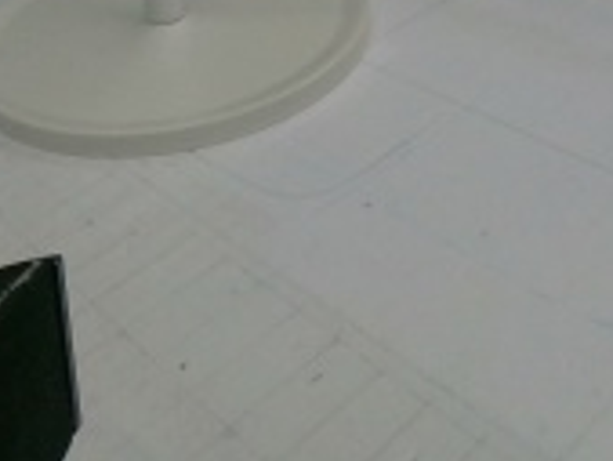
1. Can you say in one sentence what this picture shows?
It shows a pale, marked surface with a round off-white base at the top left and part of a dark, angular object at the left edge.
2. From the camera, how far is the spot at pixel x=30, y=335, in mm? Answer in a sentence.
The range from the camera to the spot at pixel x=30, y=335 is 89 millimetres.
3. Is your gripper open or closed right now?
Can't tell from this view
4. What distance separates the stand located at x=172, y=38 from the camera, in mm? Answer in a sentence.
The estimated depth of the stand located at x=172, y=38 from the camera is 399 millimetres.
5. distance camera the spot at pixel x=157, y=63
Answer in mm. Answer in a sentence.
Along the camera's viewing axis, the spot at pixel x=157, y=63 is 383 millimetres out.
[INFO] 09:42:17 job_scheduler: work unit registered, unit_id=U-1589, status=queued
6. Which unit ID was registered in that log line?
The registered unit ID is U-1589.
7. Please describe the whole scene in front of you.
A whitish surface with faint lines, scuffs and small dark specks fills most of the view. At the top left is a round off-white base with a raised rim and a short piece of a post rising from it. A dark, nearly black object with a sharp corner comes in from the lower left edge, and the picture is a little blurry.
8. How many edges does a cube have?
A cube has 12 edges.
